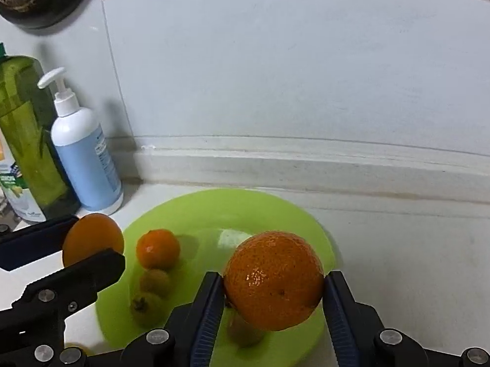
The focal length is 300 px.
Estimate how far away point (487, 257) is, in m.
0.27
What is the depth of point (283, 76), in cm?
29.3
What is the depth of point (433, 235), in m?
0.30
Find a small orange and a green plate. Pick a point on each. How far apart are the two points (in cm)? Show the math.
Small orange: pixel (272, 277), depth ≈ 10.9 cm
Green plate: pixel (209, 222), depth ≈ 31.6 cm
Offset across the image ≈ 6.7 cm
Depth offset = 31.6 - 10.9 = 20.7 cm
Distance = √(offset across the image² + depth offset²) = √(6.7² + 20.7²) = 21.8 cm
